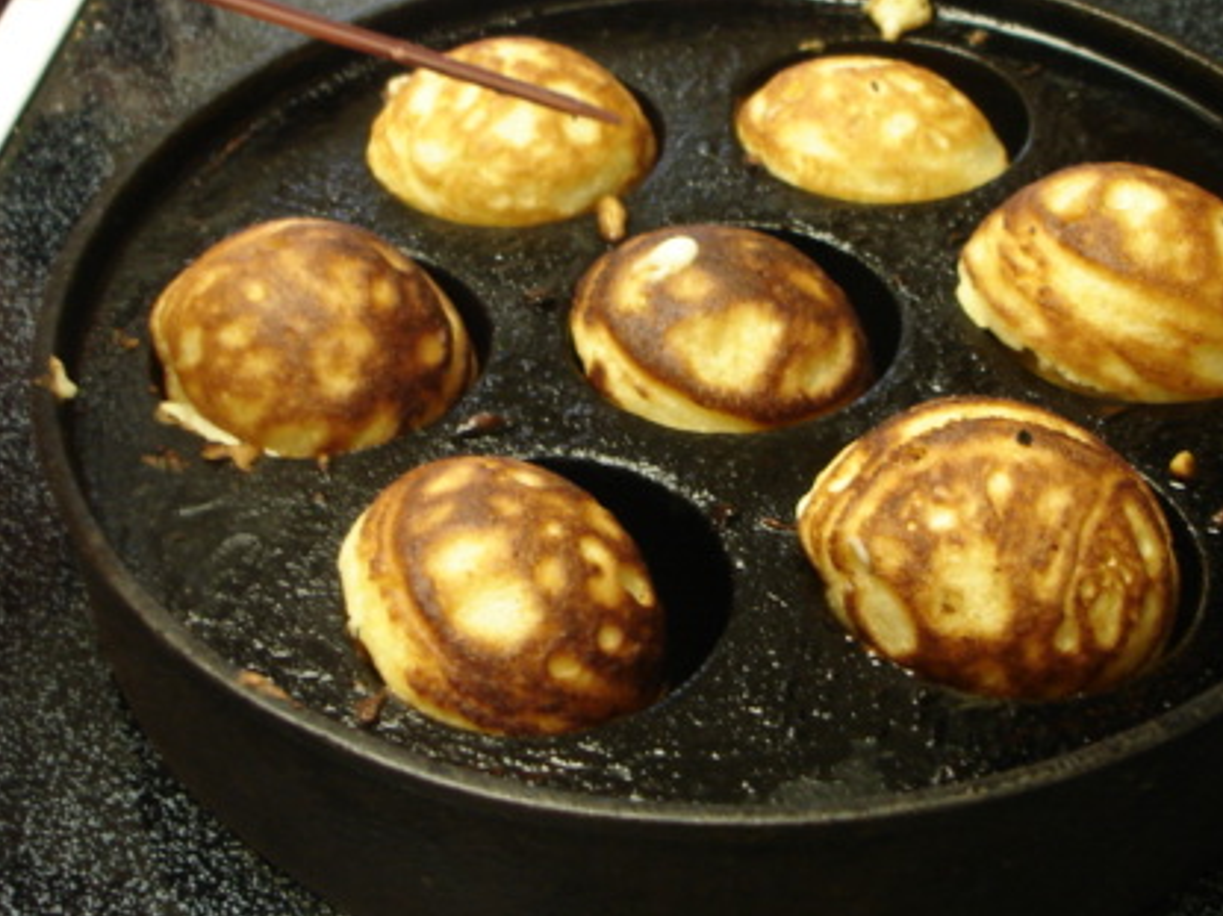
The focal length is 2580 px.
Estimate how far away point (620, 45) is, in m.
0.528
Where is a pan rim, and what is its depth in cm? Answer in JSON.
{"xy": [882, 805], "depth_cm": 35.0}
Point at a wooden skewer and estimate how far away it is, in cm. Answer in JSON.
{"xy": [260, 10], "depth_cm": 41.8}
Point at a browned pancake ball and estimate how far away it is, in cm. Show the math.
Position in the image: (994, 552)
Endpoints: (808, 490), (1174, 608)
Apparent span = sqrt((1174 - 808)**2 + (608 - 490)**2) = 385 px
Actual span ~ 5.9 cm
Depth = focal length * actual span / apparent span = 2580 * 5.9 / 385 = 39.5 cm
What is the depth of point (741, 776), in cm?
38.0
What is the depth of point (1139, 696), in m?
0.388
